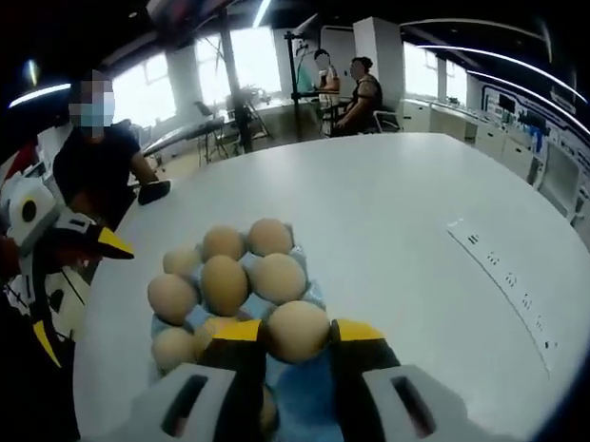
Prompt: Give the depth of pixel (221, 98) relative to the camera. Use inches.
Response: about 127.2 inches

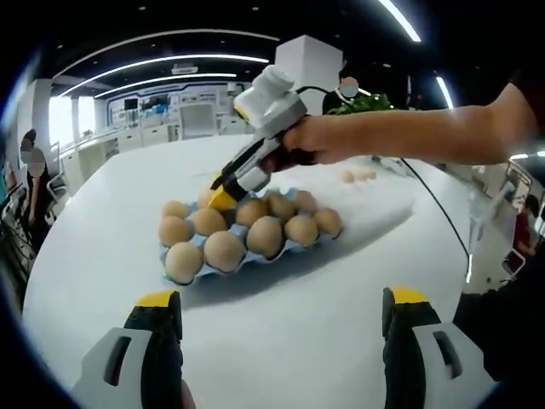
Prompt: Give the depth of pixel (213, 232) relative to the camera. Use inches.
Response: about 7.8 inches

